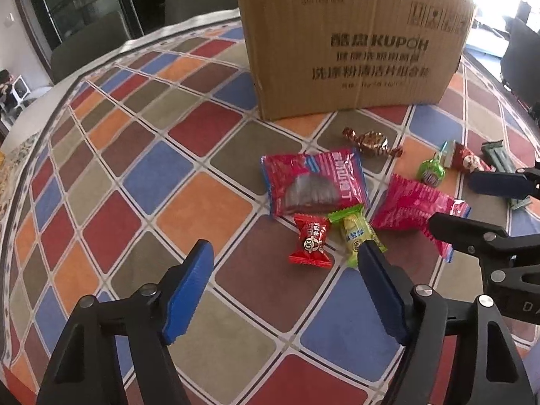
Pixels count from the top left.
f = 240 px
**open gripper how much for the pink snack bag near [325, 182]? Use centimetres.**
4.7 centimetres.

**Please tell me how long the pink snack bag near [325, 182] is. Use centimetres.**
7.9 centimetres.

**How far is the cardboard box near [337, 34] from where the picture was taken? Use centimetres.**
16.2 centimetres.

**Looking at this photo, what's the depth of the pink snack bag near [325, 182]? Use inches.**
7.1 inches.

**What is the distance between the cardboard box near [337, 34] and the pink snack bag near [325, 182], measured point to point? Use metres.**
0.121 metres.

